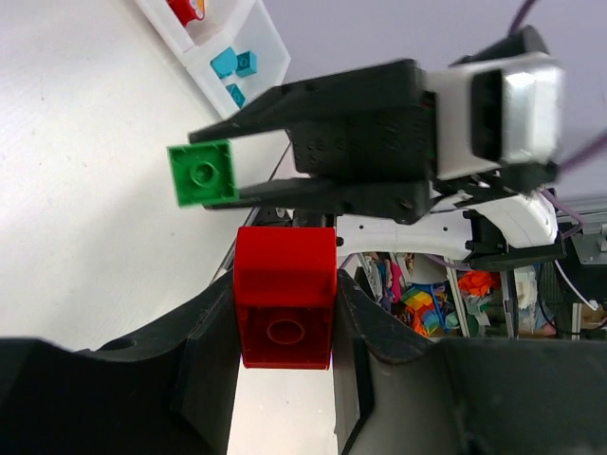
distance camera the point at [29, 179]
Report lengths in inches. The camera is 12.8 in from the point at [29, 179].
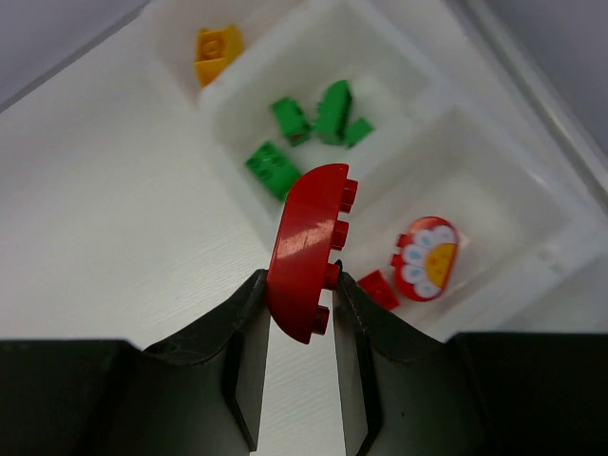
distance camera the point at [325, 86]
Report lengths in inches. The camera is 13.4 in from the point at [325, 86].
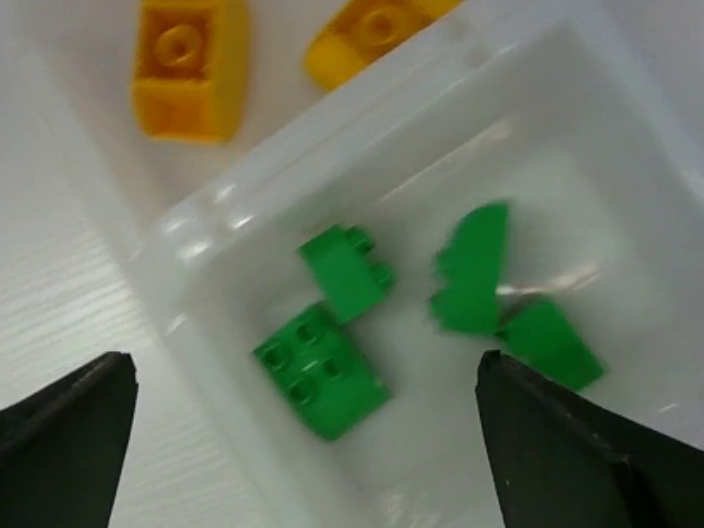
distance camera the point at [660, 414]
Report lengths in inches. The camera is 7.2 in from the point at [660, 414].
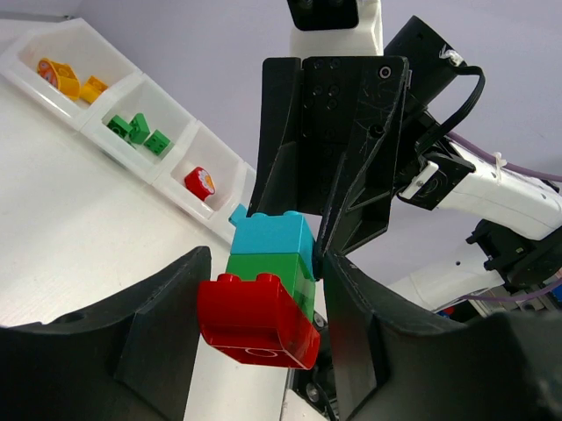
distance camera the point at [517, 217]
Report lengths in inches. The camera is 14.8 in from the point at [517, 217].
